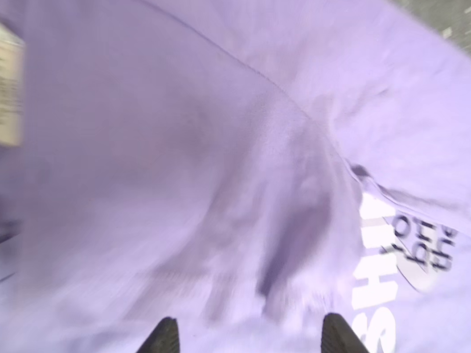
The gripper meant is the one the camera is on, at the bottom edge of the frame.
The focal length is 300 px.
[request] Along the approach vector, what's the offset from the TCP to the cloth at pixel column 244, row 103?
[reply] 3.8in.
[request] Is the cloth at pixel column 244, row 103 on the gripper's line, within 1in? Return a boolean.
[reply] False
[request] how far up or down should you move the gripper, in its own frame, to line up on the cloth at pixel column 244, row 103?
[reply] 1.8in up.
